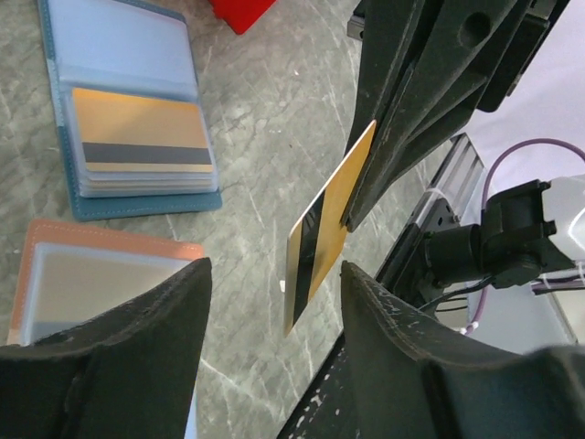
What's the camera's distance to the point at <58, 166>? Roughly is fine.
It's about 23 cm away.
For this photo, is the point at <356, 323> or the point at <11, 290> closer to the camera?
The point at <356, 323>, by the look of it.
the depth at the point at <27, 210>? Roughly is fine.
Roughly 21 cm.
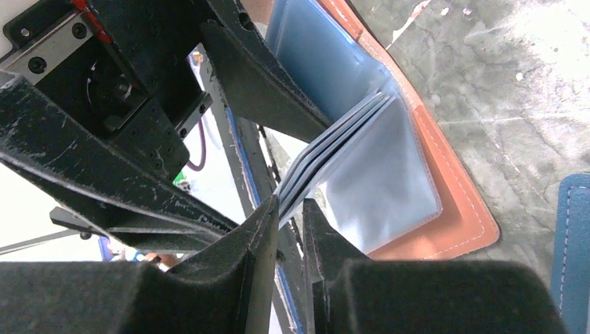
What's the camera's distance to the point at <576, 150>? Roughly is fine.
It's about 9 cm away.
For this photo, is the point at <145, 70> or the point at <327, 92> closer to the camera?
The point at <145, 70>, by the look of it.
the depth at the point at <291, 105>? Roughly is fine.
Roughly 17 cm.
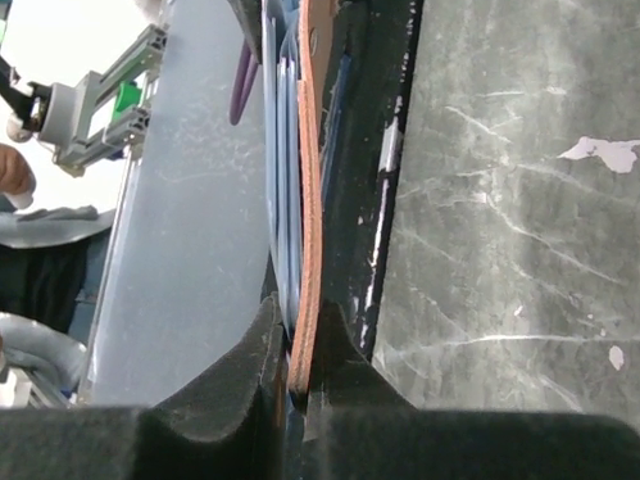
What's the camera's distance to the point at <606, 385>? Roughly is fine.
It's about 21 cm away.
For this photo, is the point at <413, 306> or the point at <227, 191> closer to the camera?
The point at <413, 306>, by the look of it.
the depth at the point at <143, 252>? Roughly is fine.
Roughly 66 cm.
